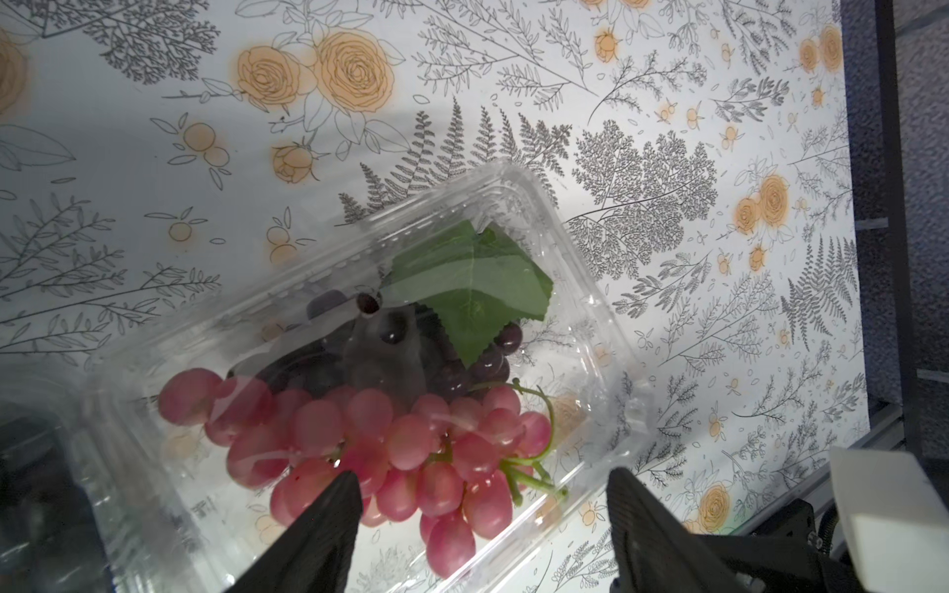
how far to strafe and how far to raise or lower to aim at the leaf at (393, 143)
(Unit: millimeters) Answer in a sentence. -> Lining the jaws up with the leaf at (393, 143) requires a translation of 48mm left and 75mm up.
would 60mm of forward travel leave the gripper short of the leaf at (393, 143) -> yes
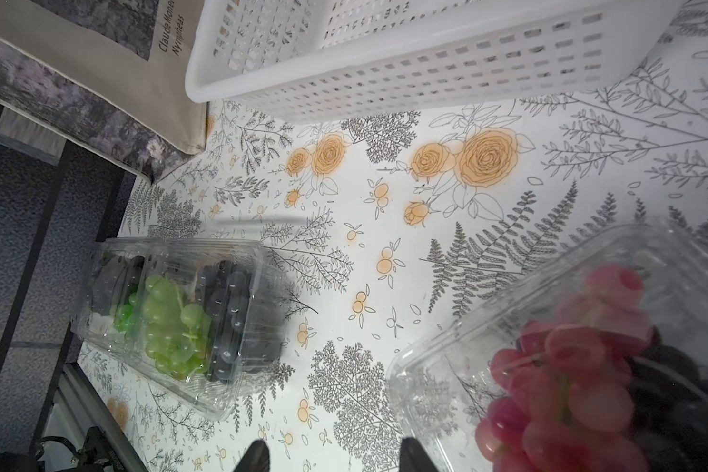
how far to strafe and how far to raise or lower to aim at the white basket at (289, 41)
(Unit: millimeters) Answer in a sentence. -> Lining the jaws up with the white basket requires a translation of 45mm left and 142mm up.
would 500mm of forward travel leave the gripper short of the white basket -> no
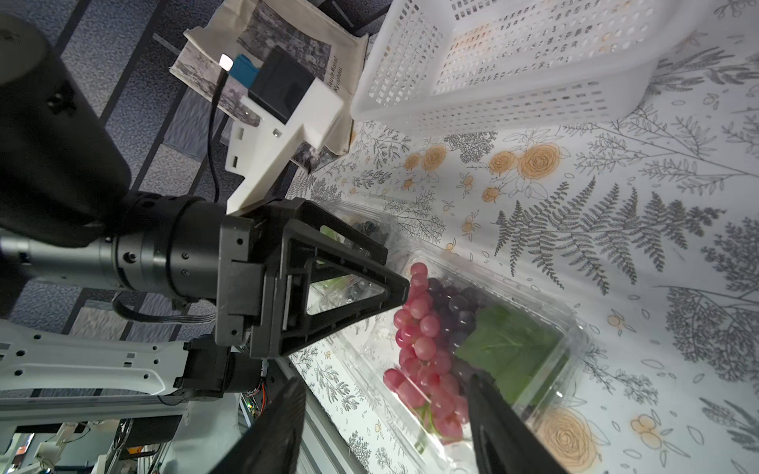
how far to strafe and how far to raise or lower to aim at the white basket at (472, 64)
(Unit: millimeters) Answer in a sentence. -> Lining the jaws up with the white basket requires a translation of 129mm right and 127mm up.
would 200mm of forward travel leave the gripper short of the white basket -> yes
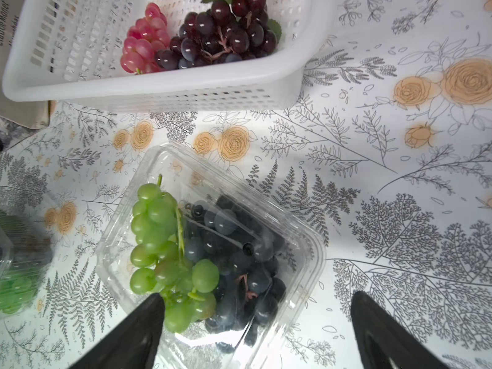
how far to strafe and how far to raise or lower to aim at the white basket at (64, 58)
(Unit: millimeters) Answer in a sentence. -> Lining the jaws up with the white basket requires a translation of 244mm left and 106mm up.
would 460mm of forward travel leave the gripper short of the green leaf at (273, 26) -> no
